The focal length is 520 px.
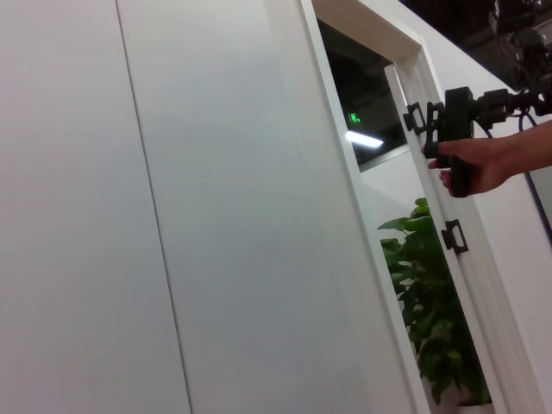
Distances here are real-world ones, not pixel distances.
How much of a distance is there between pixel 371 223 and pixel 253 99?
1.503 feet

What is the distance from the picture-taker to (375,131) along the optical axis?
5536mm

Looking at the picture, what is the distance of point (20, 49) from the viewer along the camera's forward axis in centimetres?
67.9

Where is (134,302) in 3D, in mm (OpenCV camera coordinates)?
(-194, 125, 694)

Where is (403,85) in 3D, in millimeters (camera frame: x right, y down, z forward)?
(522, -527, 2259)

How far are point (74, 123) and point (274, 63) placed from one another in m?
0.588

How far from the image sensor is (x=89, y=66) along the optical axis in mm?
760

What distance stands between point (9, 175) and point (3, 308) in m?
0.156

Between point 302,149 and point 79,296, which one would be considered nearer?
point 79,296

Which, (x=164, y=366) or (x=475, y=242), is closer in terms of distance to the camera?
(x=164, y=366)

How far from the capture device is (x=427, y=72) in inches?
87.10

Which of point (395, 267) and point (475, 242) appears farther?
point (395, 267)

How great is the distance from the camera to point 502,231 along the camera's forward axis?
2.192 meters

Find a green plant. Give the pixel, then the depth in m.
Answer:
(431, 302), 3.316 m

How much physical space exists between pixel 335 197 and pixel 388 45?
112.8cm

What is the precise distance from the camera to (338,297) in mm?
1092

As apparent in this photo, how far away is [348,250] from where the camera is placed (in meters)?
1.187

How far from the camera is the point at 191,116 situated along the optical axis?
902 mm
